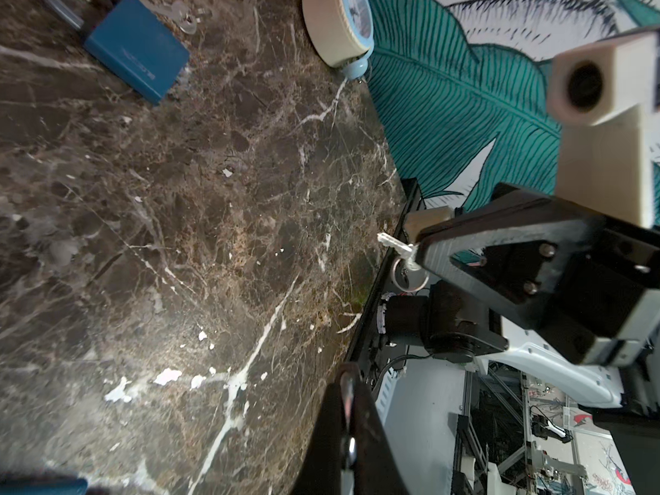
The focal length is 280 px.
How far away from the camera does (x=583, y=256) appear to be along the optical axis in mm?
137

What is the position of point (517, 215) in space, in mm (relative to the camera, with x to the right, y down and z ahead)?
(98, -15, 139)

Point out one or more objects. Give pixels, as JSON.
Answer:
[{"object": "key", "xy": [392, 244]}]

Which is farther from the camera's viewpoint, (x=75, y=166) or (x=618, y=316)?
(x=75, y=166)

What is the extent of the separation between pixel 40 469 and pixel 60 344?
51 mm

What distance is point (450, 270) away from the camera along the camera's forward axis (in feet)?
0.466

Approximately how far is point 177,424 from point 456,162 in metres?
0.549

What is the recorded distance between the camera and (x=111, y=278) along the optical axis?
0.162m

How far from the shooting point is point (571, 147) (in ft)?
0.479

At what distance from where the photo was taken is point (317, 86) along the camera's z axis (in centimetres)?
33.0

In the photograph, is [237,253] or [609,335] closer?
[609,335]

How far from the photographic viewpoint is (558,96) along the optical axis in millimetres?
134

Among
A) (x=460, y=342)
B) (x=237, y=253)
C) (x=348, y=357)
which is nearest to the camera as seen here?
(x=237, y=253)

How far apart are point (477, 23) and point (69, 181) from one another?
50.8 centimetres

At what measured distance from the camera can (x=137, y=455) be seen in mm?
166

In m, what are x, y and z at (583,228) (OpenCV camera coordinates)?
(0.123, -0.009, 0.127)

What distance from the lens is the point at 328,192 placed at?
1.085 feet

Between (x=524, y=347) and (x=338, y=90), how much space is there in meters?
0.374
